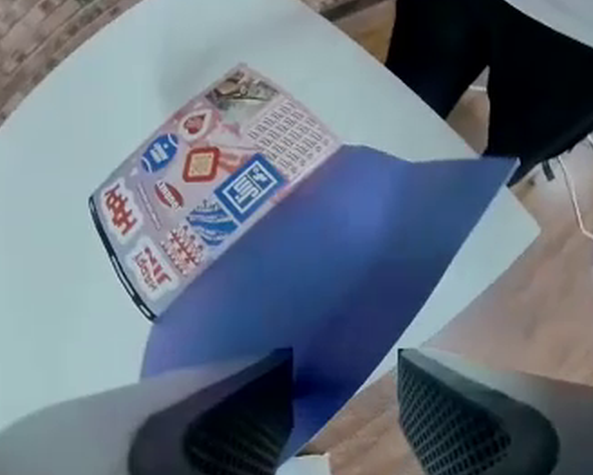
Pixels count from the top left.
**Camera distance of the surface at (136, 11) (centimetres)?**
Approx. 34.0 cm.

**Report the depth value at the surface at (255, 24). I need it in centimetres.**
Approx. 27.7 cm.

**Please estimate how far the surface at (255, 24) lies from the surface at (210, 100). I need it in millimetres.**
Approx. 127 mm.

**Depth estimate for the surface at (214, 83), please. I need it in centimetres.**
Approx. 25.7 cm.

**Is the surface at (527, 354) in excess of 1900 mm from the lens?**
No.

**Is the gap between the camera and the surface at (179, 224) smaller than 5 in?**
No.

